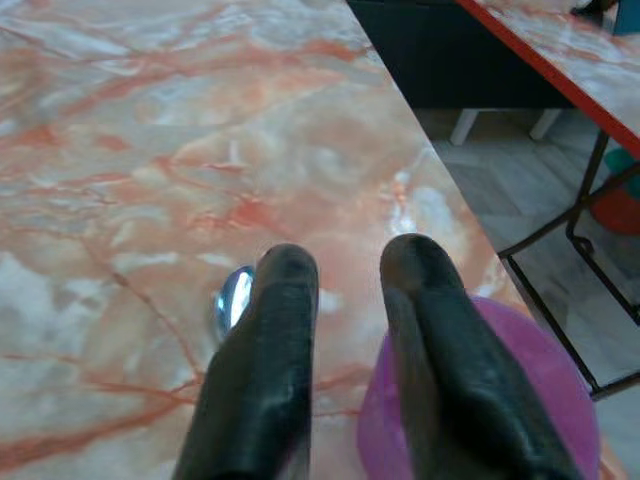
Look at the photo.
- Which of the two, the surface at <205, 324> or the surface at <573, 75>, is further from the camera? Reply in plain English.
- The surface at <573, 75>, by depth.
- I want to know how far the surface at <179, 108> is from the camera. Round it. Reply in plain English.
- Estimated at 35 cm.
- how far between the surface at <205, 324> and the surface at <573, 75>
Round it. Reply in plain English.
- 51 cm
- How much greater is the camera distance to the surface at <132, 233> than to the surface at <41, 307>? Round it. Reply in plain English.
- Looks like 4 cm.
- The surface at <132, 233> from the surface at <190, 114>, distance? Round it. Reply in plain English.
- Roughly 14 cm.
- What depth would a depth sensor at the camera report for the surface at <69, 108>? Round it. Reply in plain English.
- Maybe 34 cm.
